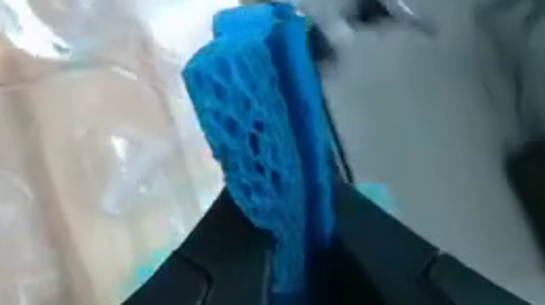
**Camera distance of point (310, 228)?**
Its depth is about 89 mm.

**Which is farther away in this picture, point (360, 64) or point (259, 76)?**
Point (360, 64) is deeper.

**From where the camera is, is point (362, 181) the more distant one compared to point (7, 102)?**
yes

